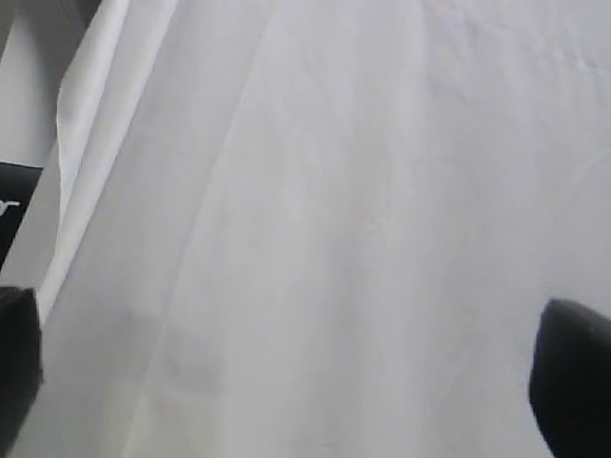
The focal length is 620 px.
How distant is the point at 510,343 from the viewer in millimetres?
328

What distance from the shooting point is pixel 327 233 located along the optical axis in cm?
32.5

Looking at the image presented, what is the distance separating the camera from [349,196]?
0.333m

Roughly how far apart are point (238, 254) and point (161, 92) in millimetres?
96

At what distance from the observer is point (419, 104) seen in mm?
356

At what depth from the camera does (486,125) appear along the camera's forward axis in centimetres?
36.1

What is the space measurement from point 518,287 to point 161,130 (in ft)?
0.674

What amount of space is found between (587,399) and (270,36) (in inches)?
11.37

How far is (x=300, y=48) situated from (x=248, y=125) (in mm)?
59

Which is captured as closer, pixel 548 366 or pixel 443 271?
pixel 548 366

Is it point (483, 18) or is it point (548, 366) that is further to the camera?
point (483, 18)

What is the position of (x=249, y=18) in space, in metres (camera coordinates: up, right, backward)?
(0.120, -0.032, -0.351)

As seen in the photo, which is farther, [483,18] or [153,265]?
[483,18]

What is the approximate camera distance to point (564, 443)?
113 millimetres

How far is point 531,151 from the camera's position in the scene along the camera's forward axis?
361mm

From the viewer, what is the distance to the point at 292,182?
1.078 feet

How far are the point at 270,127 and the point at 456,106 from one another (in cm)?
11.0

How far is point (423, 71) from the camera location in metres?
0.362

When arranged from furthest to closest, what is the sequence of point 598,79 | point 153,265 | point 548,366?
point 598,79 → point 153,265 → point 548,366

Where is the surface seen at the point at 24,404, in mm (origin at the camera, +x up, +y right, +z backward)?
(-32, -51, -115)

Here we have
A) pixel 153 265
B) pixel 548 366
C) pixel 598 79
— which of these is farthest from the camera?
pixel 598 79

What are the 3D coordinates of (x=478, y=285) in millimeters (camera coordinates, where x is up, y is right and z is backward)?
(-29, 91, -332)

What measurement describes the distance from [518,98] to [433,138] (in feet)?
0.201
